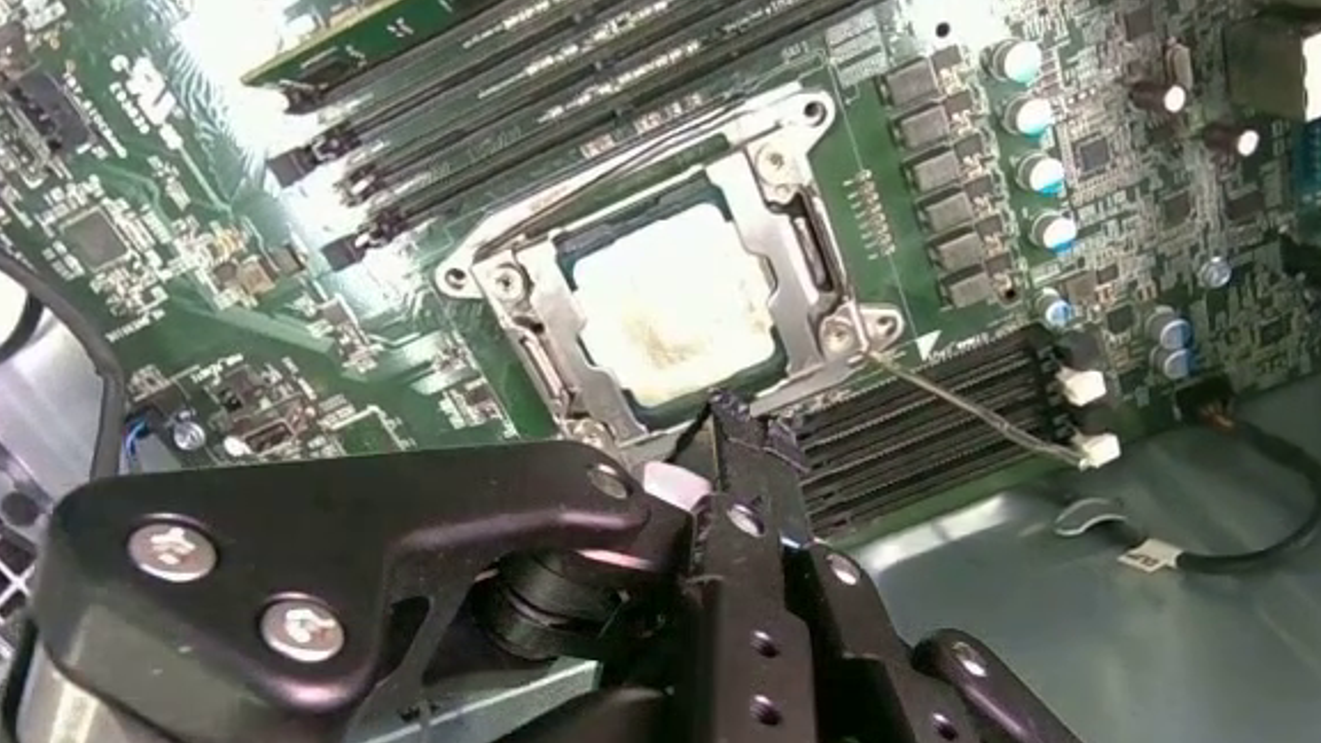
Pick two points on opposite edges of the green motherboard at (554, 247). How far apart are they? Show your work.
True size ~ 31.1 cm
Edge pixels: (17, 247), (1278, 247)
Size in pixels = 1278 - 17 = 1261 px
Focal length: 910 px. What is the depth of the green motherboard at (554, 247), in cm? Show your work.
Depth = focal length * true size / size in pixels = 910 * 31.1 / 1261 = 22.4 cm
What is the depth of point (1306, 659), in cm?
18.7
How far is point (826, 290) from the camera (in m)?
0.228
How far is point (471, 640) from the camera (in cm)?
10.4
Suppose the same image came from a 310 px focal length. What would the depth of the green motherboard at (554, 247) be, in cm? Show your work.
Depth = focal length * true size / size in pixels = 310 * 31.1 / 1261 = 7.6 cm
